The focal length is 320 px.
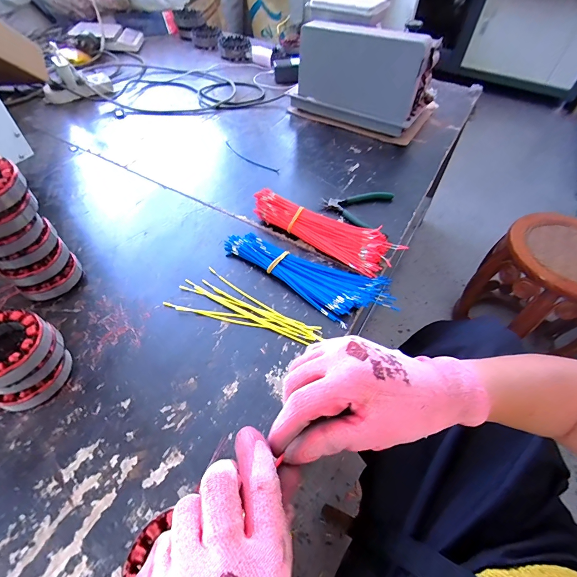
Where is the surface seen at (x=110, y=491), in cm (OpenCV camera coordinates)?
(-18.7, 21.4, 33.8)

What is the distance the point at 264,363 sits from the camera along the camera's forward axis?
430 mm

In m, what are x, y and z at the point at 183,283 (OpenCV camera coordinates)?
(-0.167, -0.008, 0.510)

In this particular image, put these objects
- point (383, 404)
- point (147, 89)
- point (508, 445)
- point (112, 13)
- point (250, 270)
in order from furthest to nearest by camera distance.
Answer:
point (112, 13) > point (147, 89) > point (250, 270) > point (508, 445) > point (383, 404)

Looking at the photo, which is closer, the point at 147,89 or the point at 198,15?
the point at 147,89

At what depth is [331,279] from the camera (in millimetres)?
504

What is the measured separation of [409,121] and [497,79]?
71.03 inches

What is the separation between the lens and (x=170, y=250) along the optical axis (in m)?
0.556

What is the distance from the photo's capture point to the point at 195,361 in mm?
432

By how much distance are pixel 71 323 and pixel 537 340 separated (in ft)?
4.463

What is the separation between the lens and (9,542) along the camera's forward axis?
31.1 centimetres

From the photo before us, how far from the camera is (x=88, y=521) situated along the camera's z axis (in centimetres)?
32.3

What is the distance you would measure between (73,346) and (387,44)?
2.632ft

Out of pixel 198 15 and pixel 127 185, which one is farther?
pixel 198 15

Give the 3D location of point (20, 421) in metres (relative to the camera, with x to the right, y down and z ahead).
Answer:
(-0.318, 0.158, 0.381)

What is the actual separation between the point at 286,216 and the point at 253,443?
1.415 feet

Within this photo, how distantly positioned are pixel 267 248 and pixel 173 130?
0.508 meters

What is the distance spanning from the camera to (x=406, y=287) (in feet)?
3.952

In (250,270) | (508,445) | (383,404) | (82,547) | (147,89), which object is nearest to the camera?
(383,404)

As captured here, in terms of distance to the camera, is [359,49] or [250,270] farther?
[359,49]

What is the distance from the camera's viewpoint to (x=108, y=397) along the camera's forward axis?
1.312 feet

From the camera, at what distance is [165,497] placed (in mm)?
334

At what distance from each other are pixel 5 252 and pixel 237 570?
0.460 metres
